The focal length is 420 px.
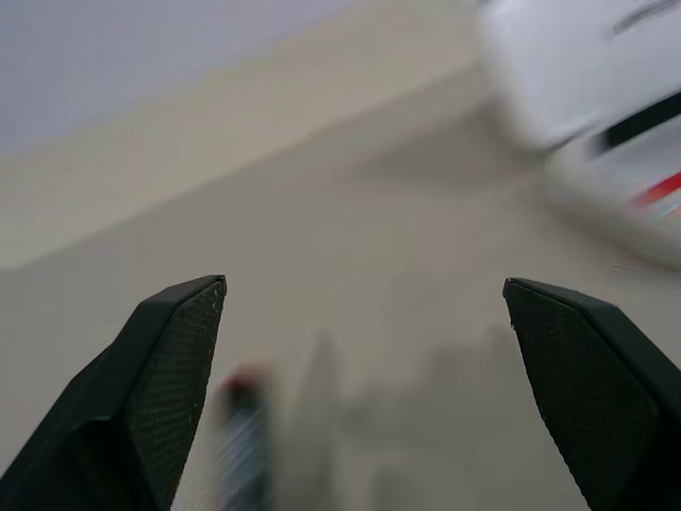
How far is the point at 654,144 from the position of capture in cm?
19.3

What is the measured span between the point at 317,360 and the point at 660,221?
0.495 feet

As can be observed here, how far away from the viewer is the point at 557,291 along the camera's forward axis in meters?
0.086

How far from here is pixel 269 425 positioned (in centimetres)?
15.7

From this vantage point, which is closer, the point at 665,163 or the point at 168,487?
the point at 168,487

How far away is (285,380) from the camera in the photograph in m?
0.169

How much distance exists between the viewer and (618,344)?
6.6 cm

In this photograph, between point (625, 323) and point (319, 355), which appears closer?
point (625, 323)

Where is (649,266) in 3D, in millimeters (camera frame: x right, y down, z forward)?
(117, 4, 158)

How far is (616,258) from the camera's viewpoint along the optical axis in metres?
0.165

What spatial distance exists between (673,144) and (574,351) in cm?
17.4

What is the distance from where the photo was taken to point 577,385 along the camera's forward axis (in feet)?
0.244

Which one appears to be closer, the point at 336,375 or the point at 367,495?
the point at 367,495

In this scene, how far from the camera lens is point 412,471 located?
12.6 cm

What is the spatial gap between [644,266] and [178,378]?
0.169 m

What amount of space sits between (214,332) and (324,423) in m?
0.073

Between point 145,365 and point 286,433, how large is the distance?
10.3cm

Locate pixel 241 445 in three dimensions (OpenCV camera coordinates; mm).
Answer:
(-37, 70, 154)

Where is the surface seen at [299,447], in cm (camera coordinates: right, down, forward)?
(-1.5, 6.7, 14.8)

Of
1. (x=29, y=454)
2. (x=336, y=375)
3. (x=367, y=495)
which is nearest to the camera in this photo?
(x=29, y=454)

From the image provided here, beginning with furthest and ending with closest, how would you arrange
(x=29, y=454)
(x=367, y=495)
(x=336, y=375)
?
(x=336, y=375), (x=367, y=495), (x=29, y=454)

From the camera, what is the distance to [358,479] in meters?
0.132

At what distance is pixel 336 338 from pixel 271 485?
6.1 cm
